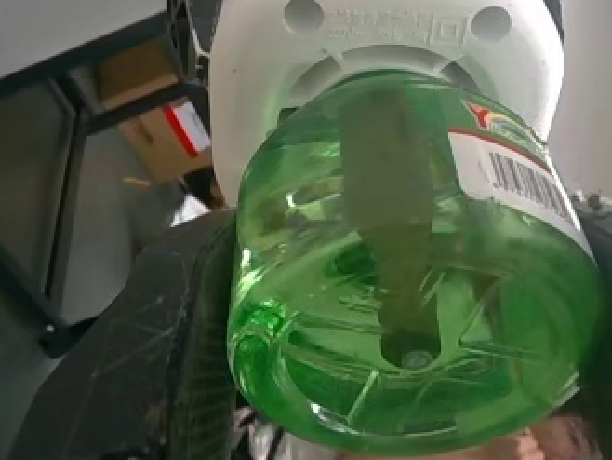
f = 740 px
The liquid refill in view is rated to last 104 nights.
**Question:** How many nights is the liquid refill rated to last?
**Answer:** It is rated to last 104 nights.

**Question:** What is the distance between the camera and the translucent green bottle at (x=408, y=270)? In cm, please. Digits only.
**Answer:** 7.9

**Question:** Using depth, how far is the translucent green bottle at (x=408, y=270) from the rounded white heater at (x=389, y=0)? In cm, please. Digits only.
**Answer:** 4.1

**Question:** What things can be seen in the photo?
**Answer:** There is a see-through green bottle with a barcode label, a rounded white plastic piece, dark gripper parts, a cardboard box and a dark metal frame.

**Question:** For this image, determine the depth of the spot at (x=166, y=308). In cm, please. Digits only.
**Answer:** 7.2

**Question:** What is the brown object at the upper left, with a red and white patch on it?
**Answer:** It looks like a cardboard box with a red and white label.

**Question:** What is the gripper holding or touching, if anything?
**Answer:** It appears to be holding a clear green bottle attached to a white plastic piece.

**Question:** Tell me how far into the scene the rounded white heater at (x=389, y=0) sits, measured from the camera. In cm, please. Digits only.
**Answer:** 9.9

